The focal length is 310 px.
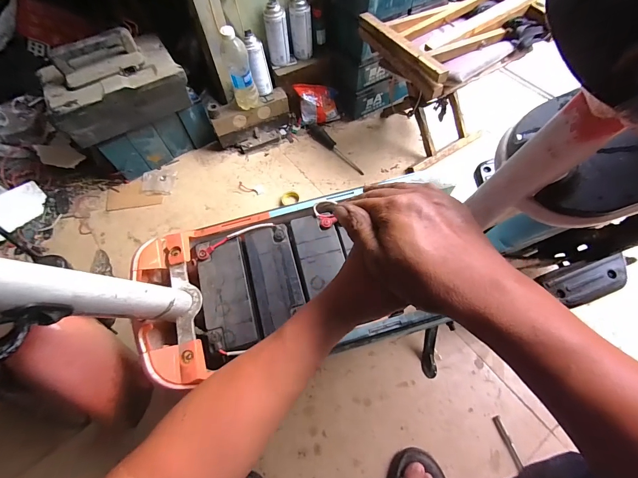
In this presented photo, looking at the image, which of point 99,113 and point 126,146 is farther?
point 126,146

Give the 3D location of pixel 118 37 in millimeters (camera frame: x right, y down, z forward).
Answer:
(-489, -492, 750)

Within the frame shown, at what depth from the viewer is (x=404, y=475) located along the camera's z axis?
565 mm

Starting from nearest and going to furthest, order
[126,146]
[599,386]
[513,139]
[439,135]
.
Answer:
[599,386]
[513,139]
[126,146]
[439,135]

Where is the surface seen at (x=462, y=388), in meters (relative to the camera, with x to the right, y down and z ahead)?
(0.311, 0.325, 0.667)

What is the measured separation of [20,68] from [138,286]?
1.163 metres

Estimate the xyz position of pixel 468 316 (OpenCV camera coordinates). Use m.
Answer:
(0.100, 0.052, 0.206)

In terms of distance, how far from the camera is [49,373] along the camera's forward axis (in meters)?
0.387

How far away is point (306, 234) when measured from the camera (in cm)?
50.9

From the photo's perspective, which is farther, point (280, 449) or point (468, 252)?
point (280, 449)

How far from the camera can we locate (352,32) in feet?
2.962

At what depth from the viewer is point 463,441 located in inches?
24.77

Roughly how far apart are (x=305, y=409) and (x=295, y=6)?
1037 mm

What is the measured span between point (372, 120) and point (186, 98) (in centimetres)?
59.0

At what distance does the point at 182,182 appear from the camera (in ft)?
3.111

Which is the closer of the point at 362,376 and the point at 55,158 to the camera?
the point at 362,376

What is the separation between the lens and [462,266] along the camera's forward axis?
211 mm

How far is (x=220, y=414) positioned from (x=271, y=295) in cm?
21.3

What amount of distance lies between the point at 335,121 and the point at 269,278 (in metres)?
0.772

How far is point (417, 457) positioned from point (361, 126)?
93.0 cm

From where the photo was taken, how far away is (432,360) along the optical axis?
68.1 centimetres

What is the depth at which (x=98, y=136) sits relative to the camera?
79.4 cm

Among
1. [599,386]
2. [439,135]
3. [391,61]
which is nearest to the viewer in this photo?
[599,386]
